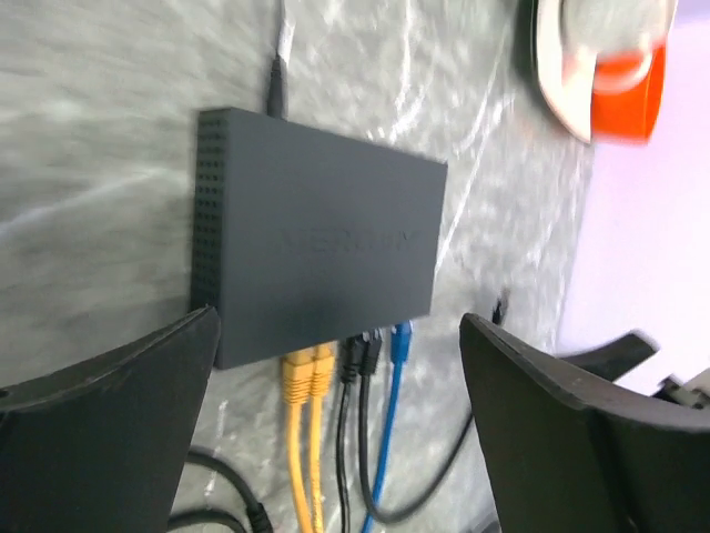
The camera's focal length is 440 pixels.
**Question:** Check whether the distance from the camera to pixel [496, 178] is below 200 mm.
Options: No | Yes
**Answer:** No

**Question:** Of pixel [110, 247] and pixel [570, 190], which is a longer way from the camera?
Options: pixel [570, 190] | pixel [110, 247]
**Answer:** pixel [570, 190]

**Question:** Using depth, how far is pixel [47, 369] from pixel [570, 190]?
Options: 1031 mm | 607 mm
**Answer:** 607 mm

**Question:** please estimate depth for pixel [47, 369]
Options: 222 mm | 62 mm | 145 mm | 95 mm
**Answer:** 145 mm

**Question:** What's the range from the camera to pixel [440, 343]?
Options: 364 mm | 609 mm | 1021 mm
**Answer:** 364 mm

